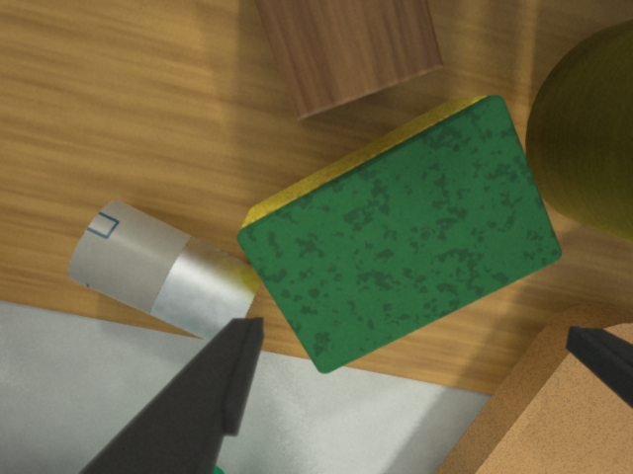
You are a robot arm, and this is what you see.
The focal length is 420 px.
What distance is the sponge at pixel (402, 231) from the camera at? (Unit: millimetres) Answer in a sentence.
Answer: It's roughly 135 mm from the lens.
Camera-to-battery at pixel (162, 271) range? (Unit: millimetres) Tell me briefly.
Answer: Approximately 144 mm.
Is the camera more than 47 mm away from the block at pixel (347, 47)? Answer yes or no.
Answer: Yes.
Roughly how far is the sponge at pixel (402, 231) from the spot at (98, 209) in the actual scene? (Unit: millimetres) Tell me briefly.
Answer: Best guess: 120 mm.
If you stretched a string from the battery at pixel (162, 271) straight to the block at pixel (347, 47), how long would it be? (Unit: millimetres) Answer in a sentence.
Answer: I get 94 mm.
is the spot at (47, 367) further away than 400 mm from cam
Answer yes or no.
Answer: No.
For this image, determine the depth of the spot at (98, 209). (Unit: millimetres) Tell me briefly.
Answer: About 168 mm from the camera.
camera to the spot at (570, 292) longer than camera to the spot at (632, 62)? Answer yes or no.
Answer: Yes.
